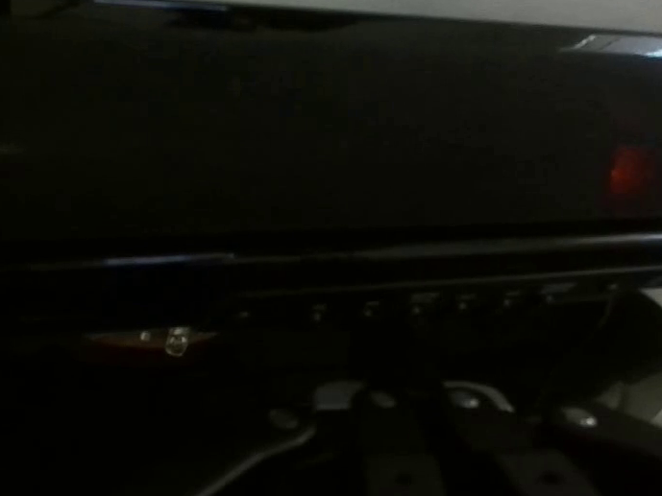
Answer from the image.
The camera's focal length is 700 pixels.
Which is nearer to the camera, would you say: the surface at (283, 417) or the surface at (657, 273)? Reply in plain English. The surface at (283, 417), by the look of it.
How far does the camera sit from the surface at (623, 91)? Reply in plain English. Around 21.6cm.
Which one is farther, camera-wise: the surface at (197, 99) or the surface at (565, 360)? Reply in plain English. The more distant is the surface at (565, 360).
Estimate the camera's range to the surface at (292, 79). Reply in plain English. It's roughly 17.5cm from the lens.
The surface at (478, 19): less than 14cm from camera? no
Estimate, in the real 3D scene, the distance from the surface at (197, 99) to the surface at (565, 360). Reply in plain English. It's about 25.2cm.
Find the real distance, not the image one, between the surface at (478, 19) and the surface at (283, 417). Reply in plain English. approx 15.6cm
